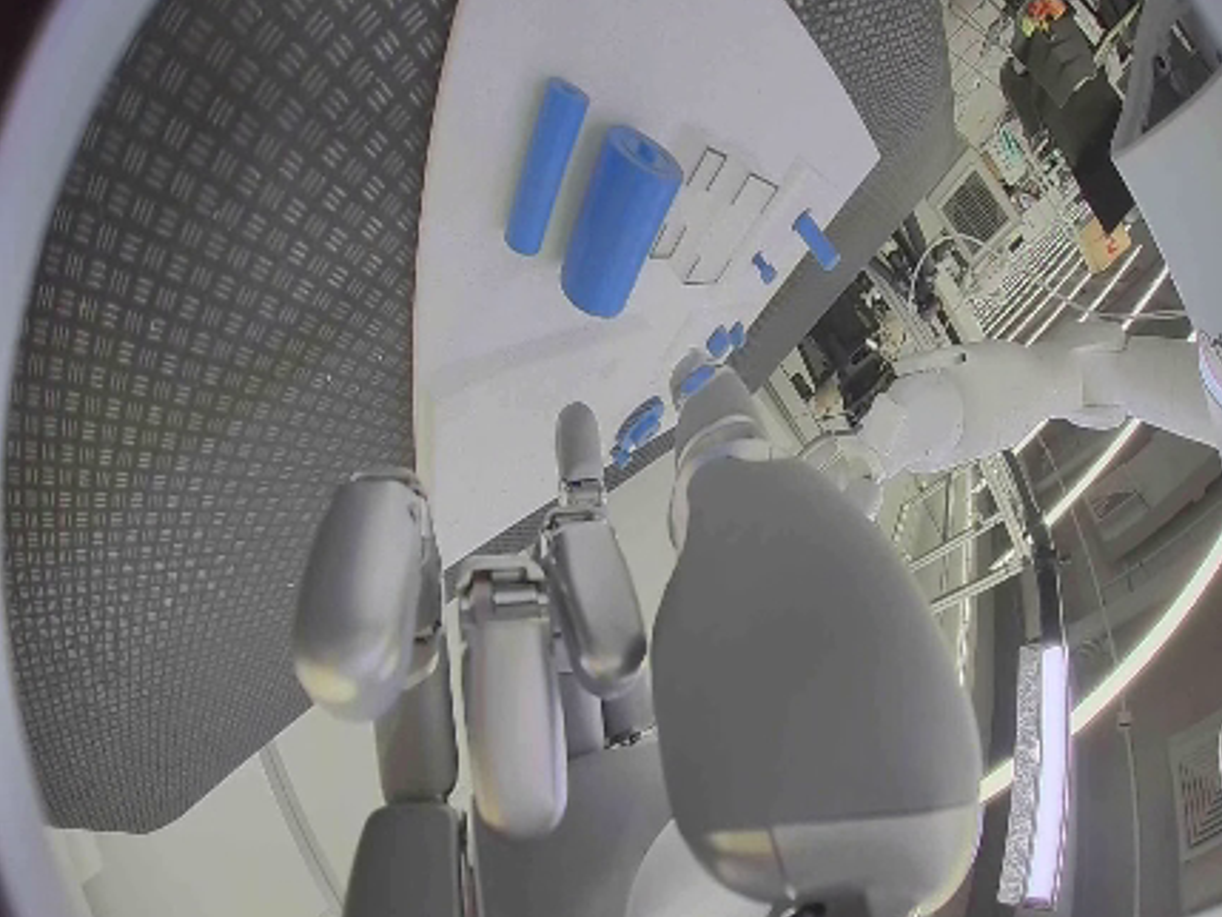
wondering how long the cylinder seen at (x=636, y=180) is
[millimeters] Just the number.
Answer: 61
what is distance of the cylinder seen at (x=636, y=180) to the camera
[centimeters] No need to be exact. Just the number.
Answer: 11
